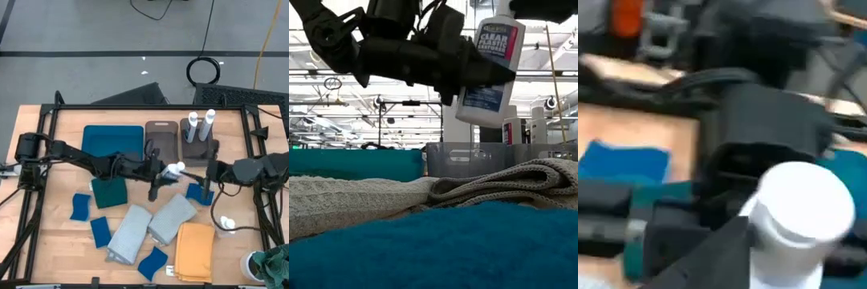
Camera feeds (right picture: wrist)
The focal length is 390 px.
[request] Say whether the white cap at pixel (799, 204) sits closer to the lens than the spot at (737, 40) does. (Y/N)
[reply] Y
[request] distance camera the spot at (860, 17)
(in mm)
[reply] 2194 millimetres.
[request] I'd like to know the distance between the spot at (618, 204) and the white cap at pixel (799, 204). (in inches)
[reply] They're about 4.9 inches apart.
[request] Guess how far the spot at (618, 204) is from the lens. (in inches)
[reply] Somewhere near 8.0 inches.
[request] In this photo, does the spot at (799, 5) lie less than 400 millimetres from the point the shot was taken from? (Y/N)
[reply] Y
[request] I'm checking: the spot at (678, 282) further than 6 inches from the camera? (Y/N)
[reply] N
